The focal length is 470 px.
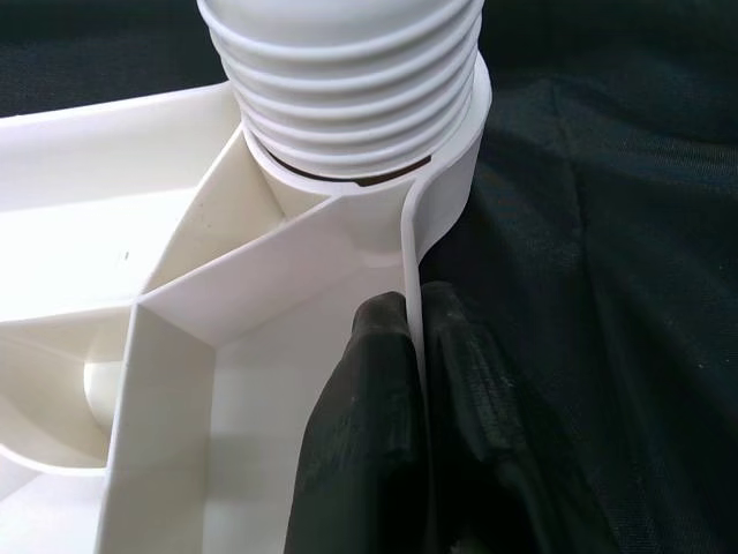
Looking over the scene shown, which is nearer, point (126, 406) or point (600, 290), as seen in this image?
point (126, 406)

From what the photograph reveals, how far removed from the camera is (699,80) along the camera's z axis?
141 millimetres

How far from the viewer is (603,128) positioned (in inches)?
5.60

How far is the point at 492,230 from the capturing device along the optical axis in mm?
134

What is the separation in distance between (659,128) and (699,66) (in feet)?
0.08

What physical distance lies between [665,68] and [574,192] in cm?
5.3

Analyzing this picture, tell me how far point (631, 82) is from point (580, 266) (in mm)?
67

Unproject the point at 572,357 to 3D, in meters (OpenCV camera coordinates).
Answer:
(0.049, 0.020, 0.115)

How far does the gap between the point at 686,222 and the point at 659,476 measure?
6.8 centimetres

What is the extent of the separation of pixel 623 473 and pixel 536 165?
0.283 ft

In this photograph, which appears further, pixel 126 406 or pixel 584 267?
pixel 584 267

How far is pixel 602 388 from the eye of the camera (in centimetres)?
11.1

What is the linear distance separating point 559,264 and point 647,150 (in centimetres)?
4.7

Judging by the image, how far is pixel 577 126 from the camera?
0.474ft

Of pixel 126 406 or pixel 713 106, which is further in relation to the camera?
pixel 713 106

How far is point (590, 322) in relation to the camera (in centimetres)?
11.8

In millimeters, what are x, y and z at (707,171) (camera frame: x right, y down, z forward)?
(95, -30, 132)

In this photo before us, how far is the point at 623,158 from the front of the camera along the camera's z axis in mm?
137

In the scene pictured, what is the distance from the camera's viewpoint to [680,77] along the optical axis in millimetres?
143

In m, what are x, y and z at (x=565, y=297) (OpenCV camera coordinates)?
(0.050, 0.005, 0.122)

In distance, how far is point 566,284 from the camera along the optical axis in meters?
0.12
